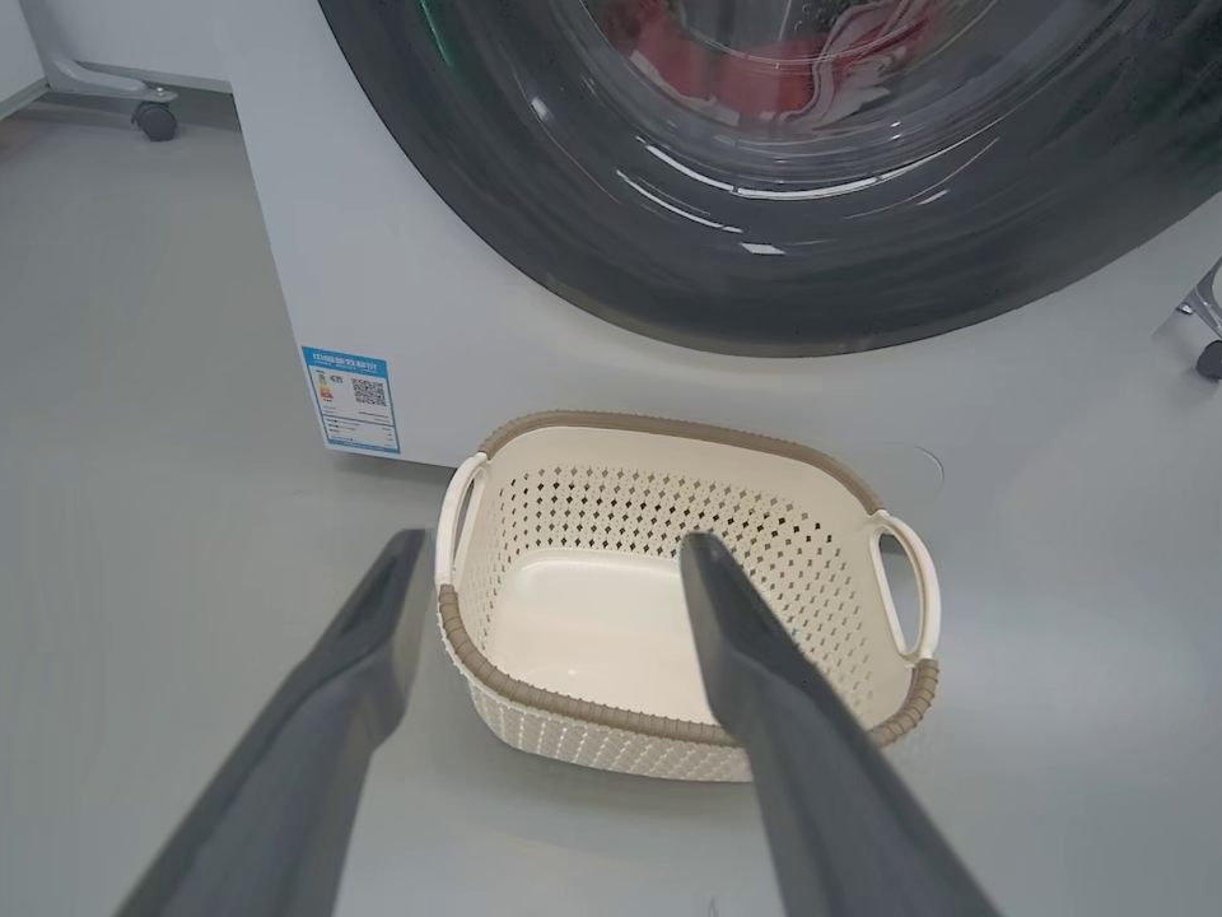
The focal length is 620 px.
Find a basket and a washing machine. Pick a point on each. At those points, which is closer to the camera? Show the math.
Basket: pixel (575, 501), depth ≈ 46.1 cm
Washing machine: pixel (825, 224), depth ≈ 31.1 cm
Compare the depths: 31.1 < 46.1
Answer: washing machine
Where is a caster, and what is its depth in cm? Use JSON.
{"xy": [152, 116], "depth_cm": 78.7}
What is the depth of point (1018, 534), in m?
0.577
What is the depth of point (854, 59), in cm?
33.2
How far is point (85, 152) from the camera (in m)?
0.782
